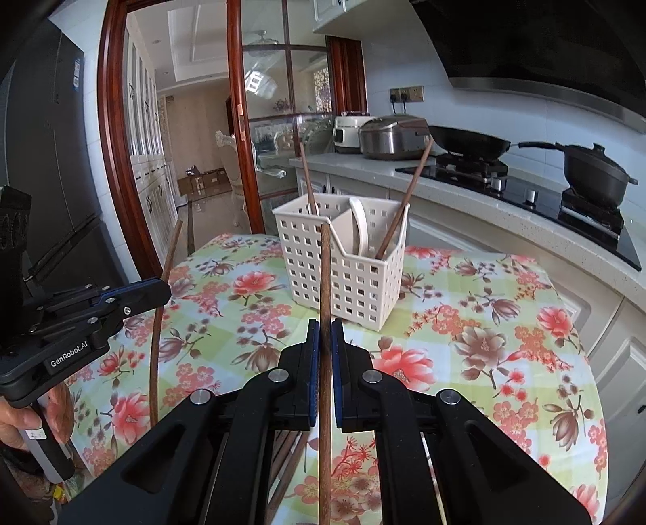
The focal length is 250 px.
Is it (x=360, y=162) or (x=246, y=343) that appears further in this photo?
(x=360, y=162)

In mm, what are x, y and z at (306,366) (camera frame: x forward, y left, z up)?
(82, 6, -34)

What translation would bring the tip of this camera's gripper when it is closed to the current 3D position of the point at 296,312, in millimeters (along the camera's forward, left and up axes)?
(229, 42, -29)

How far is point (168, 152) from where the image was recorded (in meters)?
3.80

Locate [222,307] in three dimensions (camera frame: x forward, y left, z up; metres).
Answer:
(0.380, 0.168, -0.065)

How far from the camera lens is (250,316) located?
0.36 m

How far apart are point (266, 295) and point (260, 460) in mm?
367

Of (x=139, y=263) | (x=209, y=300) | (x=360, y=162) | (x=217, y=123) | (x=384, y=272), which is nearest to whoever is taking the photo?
(x=384, y=272)

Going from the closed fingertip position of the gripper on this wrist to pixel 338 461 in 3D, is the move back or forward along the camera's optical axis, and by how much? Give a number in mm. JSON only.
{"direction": "forward", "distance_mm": 45}

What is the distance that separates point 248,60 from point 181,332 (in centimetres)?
151.9

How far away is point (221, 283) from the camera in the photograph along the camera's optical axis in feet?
1.45

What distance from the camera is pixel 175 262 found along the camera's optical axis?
2.13 meters

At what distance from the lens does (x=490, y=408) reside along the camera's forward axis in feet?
0.62

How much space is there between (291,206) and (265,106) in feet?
4.34

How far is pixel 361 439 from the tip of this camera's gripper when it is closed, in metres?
0.14

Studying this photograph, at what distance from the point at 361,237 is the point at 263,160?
1.32m

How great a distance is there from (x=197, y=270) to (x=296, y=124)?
4.258 ft

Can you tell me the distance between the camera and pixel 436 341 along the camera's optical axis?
0.934 ft

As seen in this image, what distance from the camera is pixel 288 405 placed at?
66 mm

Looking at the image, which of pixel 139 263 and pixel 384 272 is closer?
pixel 384 272

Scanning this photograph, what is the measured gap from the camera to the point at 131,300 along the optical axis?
127mm

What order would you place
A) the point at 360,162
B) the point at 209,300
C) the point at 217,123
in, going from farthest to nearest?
the point at 217,123 > the point at 360,162 > the point at 209,300

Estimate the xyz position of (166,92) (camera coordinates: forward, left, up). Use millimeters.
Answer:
(3252, 3146, 3459)

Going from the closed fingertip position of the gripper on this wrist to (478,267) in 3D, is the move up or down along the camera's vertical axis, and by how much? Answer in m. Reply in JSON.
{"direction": "up", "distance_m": 0.036}

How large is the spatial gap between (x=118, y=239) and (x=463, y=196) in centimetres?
154.6

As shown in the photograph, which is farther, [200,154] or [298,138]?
[200,154]

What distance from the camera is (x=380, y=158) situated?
102.1cm
